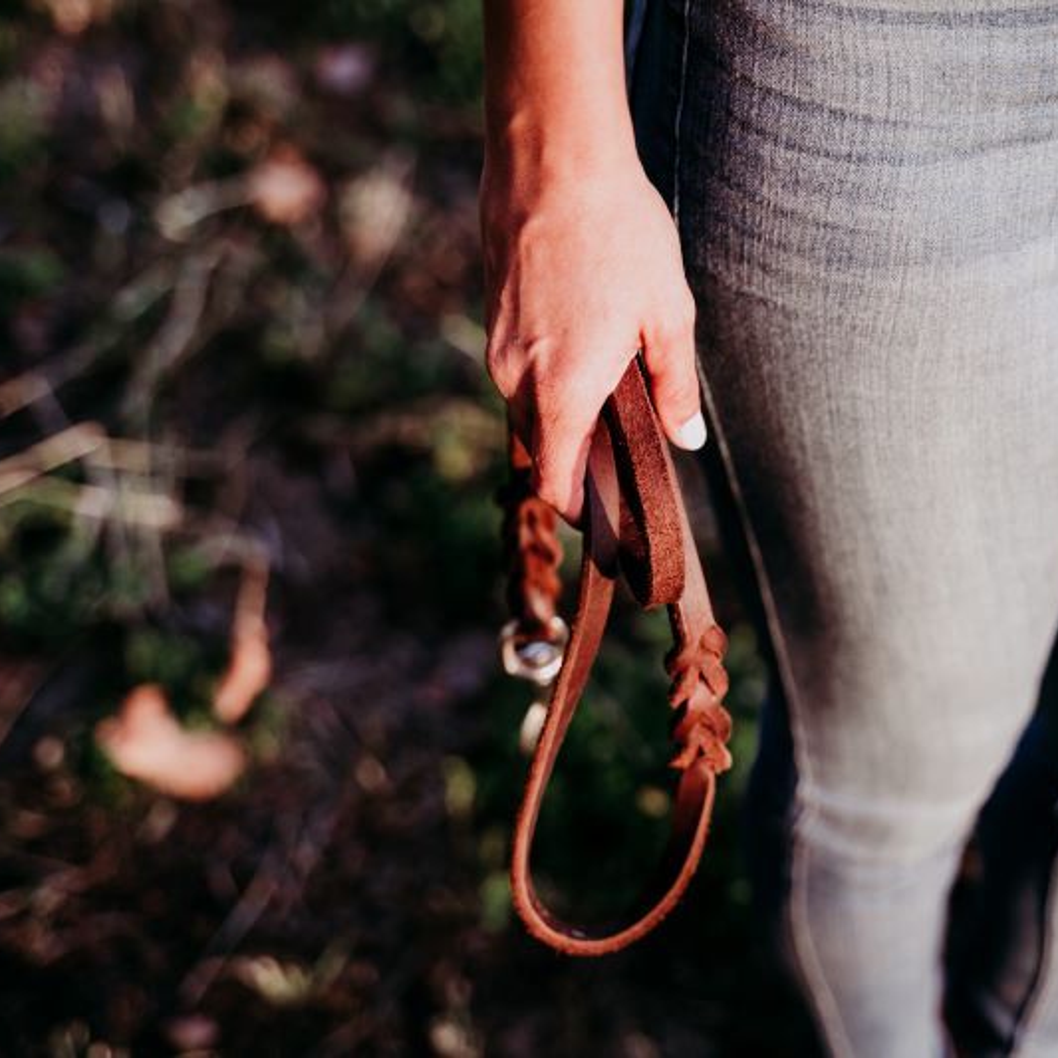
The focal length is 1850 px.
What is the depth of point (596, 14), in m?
0.636
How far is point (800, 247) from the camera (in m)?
0.651
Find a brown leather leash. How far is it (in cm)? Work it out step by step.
Location: (566, 656)
Edge pixels: (620, 947), (632, 364)
Size in the image = √((632 - 620)² + (947 - 364)²) = 583 px
Actual size ≈ 22.0 cm
Depth = focal length × actual size / size in the image = 1850 × 22.0 / 583 = 69.8 cm
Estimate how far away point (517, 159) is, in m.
0.655
